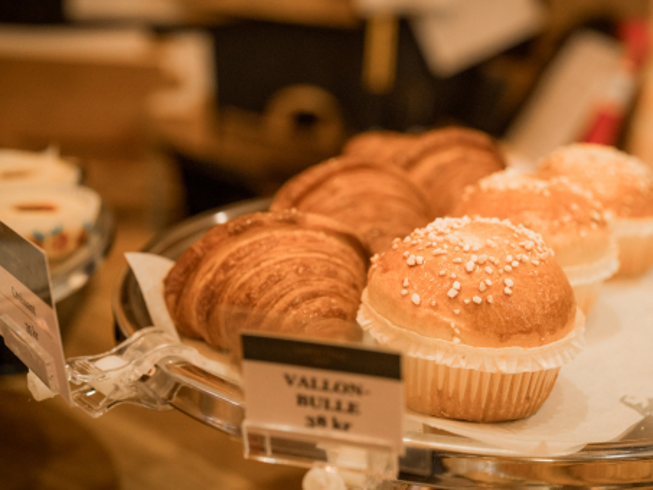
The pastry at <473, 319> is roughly 9 centimeters across.
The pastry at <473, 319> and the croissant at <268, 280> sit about 10 centimeters from each other.
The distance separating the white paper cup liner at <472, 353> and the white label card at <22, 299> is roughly 19 centimeters.
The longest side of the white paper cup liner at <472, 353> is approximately 9 centimeters.
